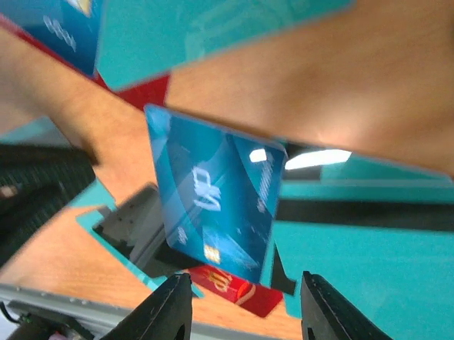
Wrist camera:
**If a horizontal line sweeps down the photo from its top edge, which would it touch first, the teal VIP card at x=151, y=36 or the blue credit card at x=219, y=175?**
the teal VIP card

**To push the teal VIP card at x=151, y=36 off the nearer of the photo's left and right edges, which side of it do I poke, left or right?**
right

